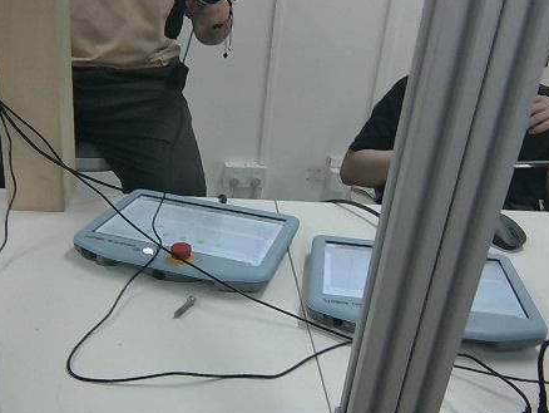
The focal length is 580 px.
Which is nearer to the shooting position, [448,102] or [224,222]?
[448,102]

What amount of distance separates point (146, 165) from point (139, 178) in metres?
0.033

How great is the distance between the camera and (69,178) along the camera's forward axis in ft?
3.258

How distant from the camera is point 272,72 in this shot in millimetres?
2257

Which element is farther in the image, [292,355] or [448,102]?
[292,355]

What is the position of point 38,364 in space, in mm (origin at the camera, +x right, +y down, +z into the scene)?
(-258, 173, 624)

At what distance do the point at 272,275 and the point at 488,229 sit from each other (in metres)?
0.491

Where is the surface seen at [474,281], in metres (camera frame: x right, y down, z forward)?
(0.121, 0.046, 0.355)

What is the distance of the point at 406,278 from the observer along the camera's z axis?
354mm

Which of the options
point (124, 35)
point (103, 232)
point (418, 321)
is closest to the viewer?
point (418, 321)

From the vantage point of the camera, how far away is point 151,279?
807mm

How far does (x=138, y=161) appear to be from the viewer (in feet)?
4.048

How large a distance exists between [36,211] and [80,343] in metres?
0.383

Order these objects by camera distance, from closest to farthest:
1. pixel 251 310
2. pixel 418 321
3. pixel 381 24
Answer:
pixel 418 321
pixel 251 310
pixel 381 24

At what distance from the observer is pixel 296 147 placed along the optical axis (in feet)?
7.920

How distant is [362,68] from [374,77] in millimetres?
61

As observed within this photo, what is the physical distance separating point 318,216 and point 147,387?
52.4cm

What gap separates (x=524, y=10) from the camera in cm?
30.1

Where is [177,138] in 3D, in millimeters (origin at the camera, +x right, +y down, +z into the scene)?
(-211, -147, 1262)

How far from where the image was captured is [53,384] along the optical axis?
1.963ft

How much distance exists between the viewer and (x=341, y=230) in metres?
1.014

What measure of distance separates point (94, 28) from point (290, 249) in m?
0.741
